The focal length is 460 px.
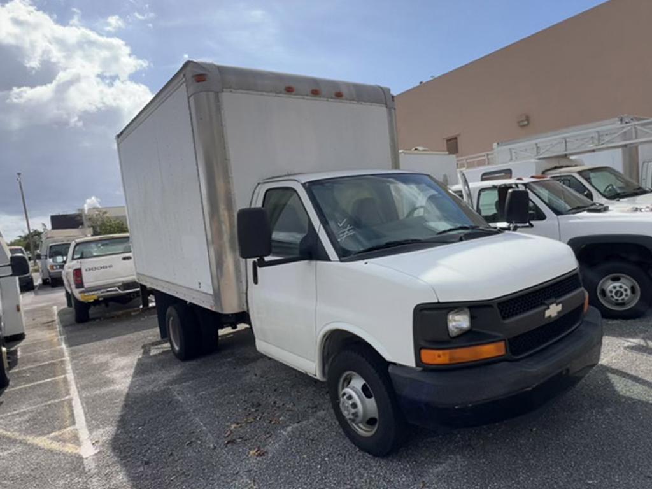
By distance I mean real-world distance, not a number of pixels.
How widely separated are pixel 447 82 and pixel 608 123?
18655 mm

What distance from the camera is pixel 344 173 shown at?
4.03 meters

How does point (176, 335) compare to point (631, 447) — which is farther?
point (176, 335)

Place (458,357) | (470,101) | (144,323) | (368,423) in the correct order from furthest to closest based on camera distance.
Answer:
1. (470,101)
2. (144,323)
3. (368,423)
4. (458,357)

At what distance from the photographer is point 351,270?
3076 mm

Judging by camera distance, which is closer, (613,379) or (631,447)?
(631,447)

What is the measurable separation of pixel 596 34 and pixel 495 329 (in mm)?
22853

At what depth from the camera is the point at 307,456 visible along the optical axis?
335 cm

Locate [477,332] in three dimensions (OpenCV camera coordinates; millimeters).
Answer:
(893, 515, 2686)

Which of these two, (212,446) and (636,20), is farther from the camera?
(636,20)

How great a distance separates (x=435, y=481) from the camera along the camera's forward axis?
9.46 feet

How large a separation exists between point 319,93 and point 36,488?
13.8ft

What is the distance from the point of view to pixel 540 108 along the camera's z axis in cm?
2267

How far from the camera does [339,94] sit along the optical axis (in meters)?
4.91

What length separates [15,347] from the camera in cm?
838

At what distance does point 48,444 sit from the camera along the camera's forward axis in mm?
4070

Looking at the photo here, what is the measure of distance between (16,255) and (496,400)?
7050mm

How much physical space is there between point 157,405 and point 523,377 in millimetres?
3614

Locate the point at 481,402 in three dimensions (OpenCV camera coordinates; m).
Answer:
(0.88, 0.89, 2.58)

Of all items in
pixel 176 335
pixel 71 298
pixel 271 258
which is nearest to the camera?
pixel 271 258

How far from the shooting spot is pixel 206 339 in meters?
5.96

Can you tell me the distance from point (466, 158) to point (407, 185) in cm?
1296

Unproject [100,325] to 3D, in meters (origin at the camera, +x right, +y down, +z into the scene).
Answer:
(-4.77, 1.70, 9.66)
